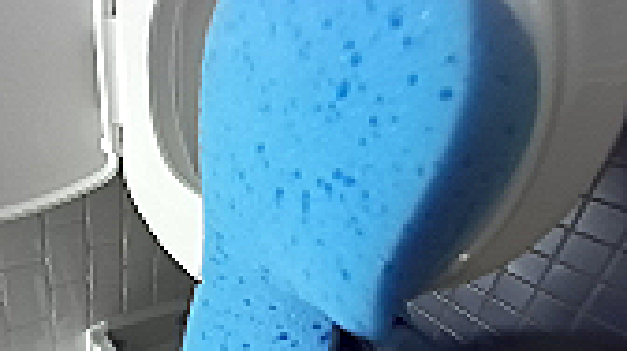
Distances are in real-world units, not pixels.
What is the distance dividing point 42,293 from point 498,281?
94.6 centimetres

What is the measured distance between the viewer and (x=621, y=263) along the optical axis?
1.383 ft

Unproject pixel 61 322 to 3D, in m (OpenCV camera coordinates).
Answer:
(-0.602, 0.358, 0.801)

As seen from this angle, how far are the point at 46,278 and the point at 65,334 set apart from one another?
7.26 inches

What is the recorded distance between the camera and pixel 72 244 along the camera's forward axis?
2.460ft

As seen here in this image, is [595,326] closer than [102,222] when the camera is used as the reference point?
Yes

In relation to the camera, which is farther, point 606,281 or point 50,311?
point 50,311

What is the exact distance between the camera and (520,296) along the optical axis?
508 millimetres

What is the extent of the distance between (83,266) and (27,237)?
0.484ft

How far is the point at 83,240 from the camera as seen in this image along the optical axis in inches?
30.14

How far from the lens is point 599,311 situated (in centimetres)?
44.4

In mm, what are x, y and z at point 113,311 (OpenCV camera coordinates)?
(-524, 366, 890)

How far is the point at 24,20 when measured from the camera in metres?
0.416

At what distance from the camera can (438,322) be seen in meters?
0.608

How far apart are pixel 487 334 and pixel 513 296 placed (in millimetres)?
90

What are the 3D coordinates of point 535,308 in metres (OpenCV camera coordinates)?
(0.354, 0.199, 0.496)

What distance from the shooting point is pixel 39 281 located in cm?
72.8

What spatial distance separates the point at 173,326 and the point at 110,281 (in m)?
0.276

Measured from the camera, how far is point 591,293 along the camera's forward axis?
447mm

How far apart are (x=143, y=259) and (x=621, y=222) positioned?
993mm
